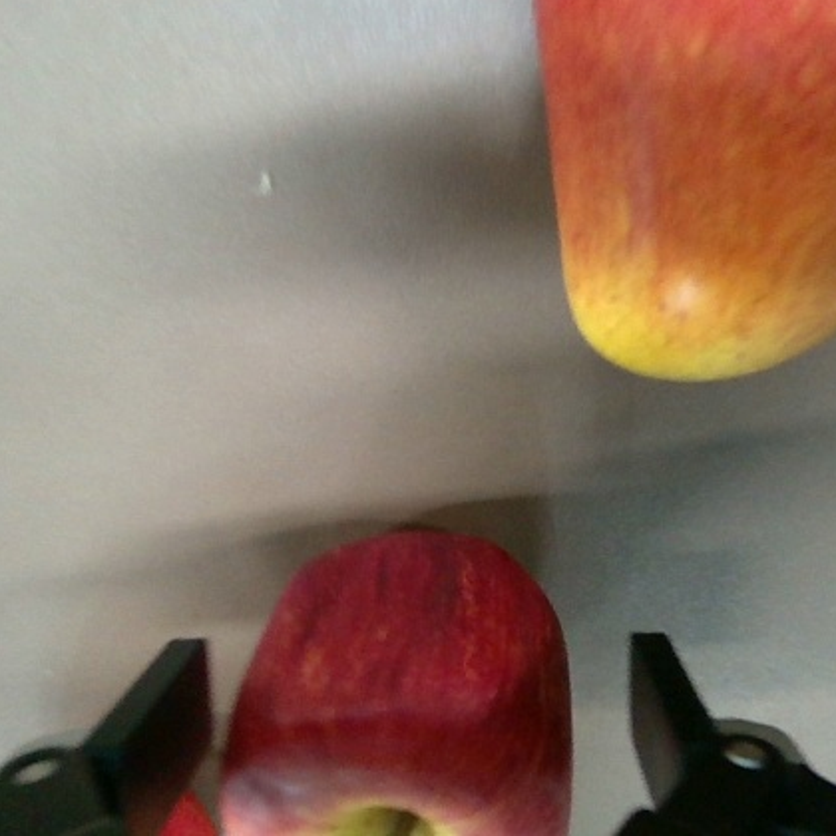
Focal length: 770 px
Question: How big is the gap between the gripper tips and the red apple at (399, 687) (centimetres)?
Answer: 4.0 centimetres

